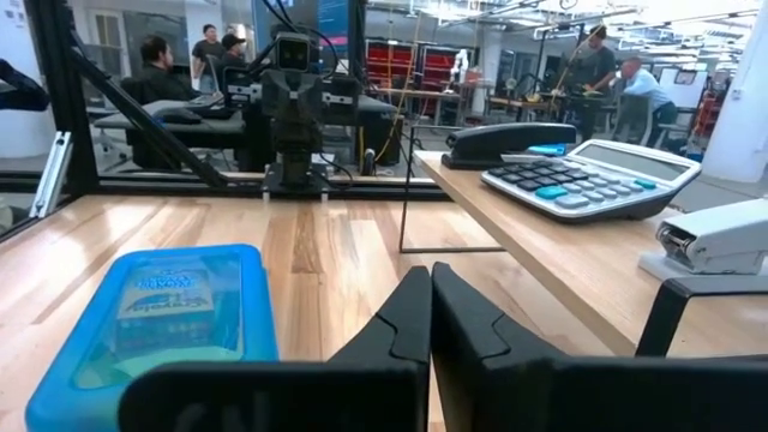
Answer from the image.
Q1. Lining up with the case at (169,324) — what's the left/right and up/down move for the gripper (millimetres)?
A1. 185 mm left; 132 mm down

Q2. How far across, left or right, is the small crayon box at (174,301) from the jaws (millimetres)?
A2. 193 mm left

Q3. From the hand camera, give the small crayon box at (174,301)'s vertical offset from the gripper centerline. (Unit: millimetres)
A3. 127 mm down

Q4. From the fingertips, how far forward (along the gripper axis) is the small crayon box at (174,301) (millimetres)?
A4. roughly 187 mm

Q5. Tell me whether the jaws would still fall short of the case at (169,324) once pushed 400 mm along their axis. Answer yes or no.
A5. no

